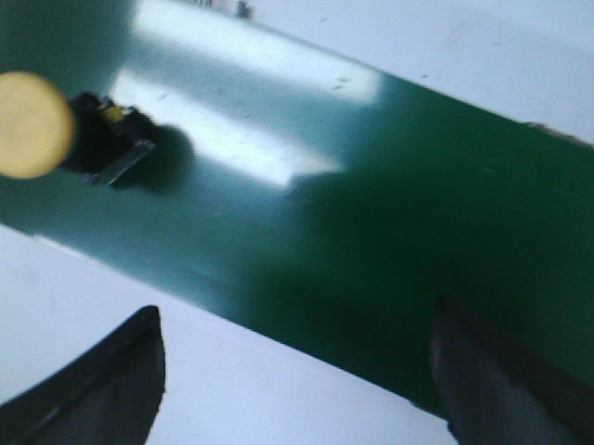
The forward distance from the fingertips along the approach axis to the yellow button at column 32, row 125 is 62 mm.
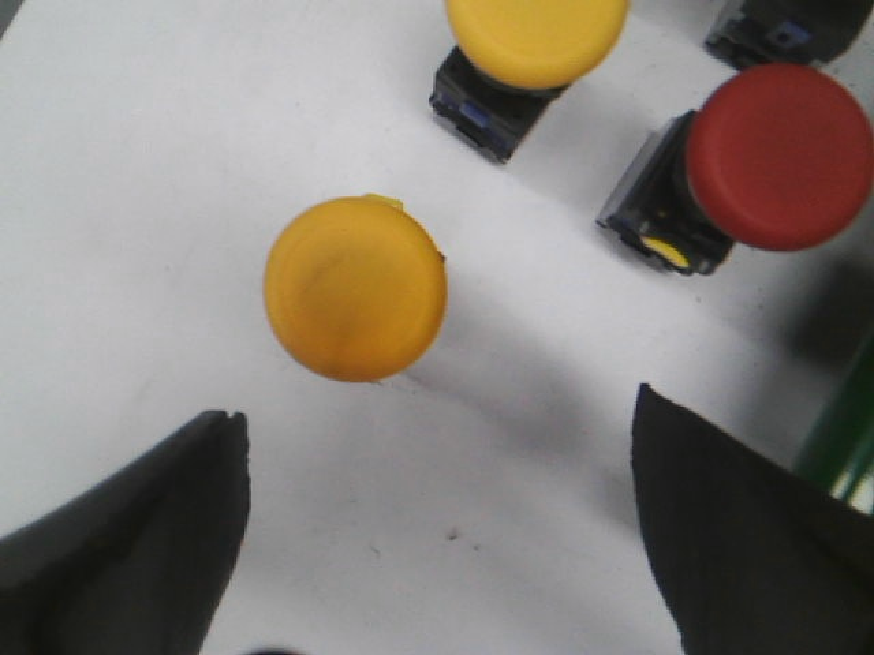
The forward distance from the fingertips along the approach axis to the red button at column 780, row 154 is 43 mm.
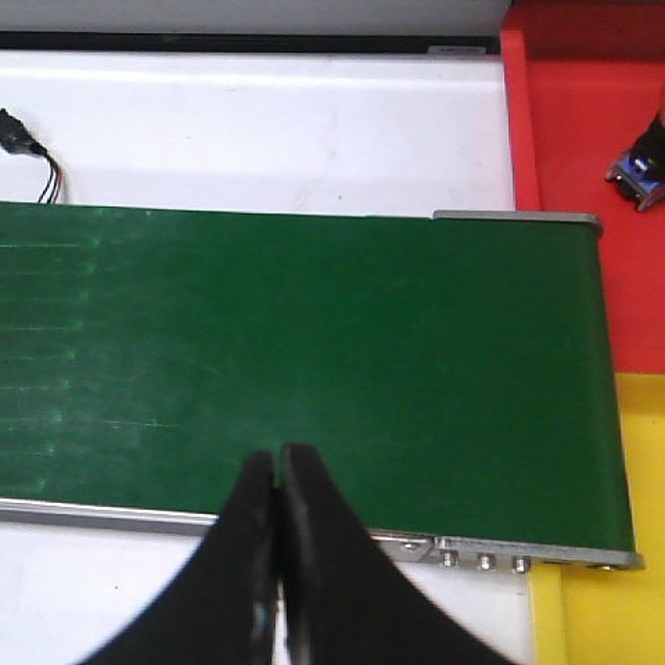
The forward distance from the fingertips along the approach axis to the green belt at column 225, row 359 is 184 mm.
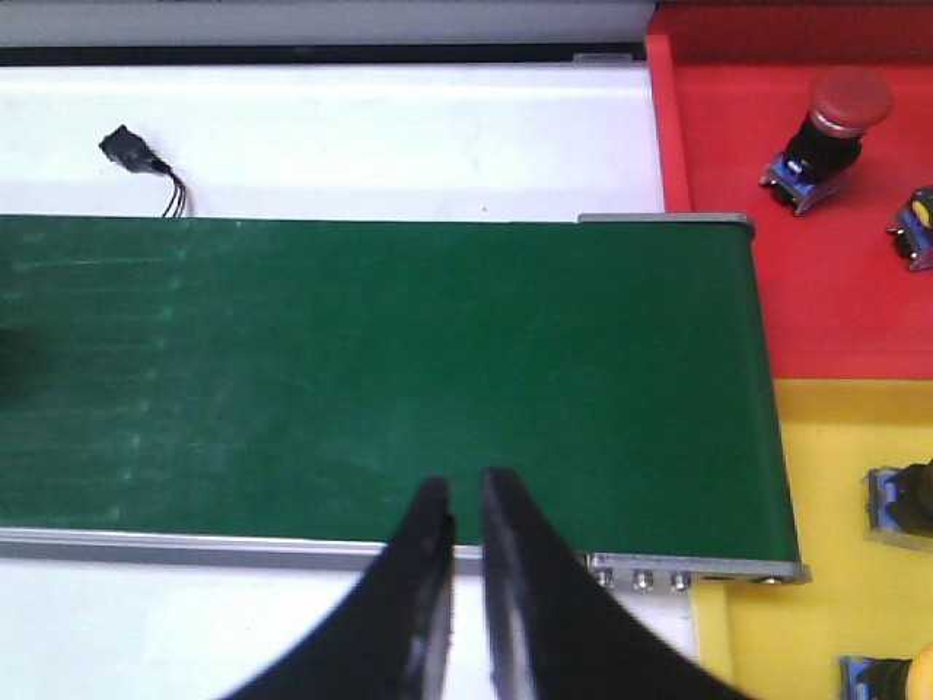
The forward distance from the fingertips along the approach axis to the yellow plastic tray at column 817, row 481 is 183 mm.
